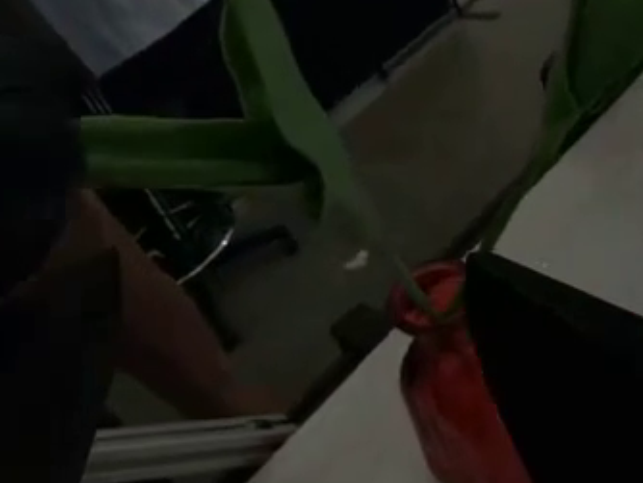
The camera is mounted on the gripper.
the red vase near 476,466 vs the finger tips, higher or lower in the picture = lower
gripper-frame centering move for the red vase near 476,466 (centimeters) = 8 right, then 14 down
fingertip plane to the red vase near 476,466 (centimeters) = 9
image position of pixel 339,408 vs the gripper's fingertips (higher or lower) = lower
